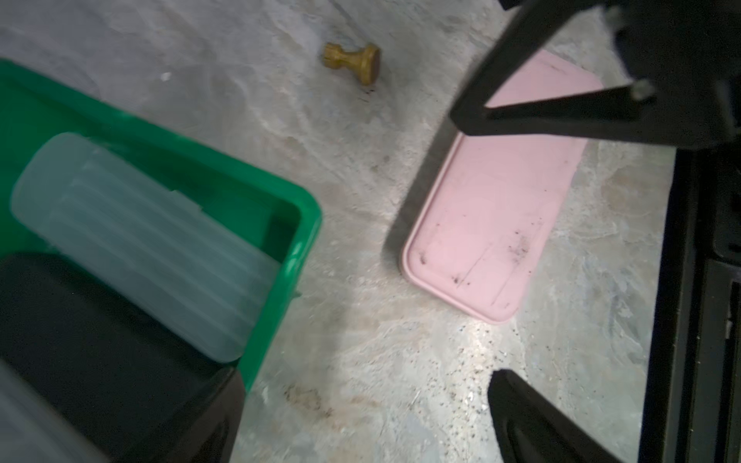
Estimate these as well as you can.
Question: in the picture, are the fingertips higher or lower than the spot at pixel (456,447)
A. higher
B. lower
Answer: A.

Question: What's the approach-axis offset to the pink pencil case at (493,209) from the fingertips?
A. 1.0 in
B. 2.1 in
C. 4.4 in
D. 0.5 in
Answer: C.

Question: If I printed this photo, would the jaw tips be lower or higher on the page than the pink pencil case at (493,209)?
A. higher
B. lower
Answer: B.

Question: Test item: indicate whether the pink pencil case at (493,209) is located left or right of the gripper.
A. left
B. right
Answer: B.

